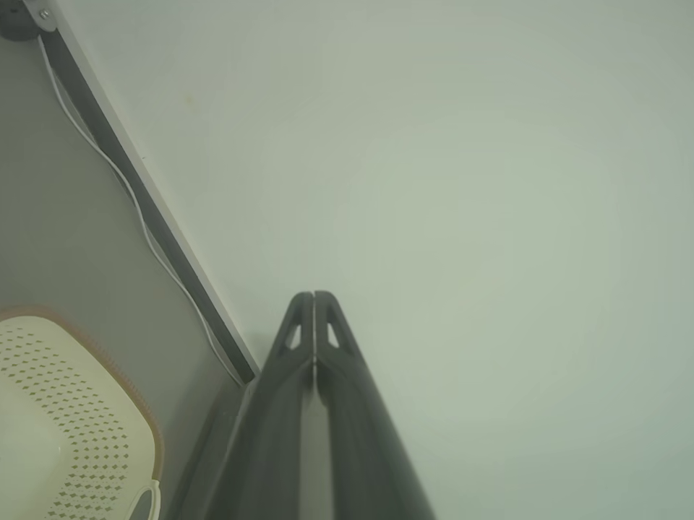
Question: nearer the camera? the point at (389,332) or the point at (583,27)
Answer: The point at (583,27)

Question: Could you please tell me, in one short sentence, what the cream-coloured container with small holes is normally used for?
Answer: It is normally used for holding or carrying items such as laundry.

Question: Is the camera closer to the point at (571,84) than to the basket at (37,404)? True or false?
Answer: False

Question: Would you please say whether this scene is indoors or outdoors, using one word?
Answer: Indoors

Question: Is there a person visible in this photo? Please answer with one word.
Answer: No

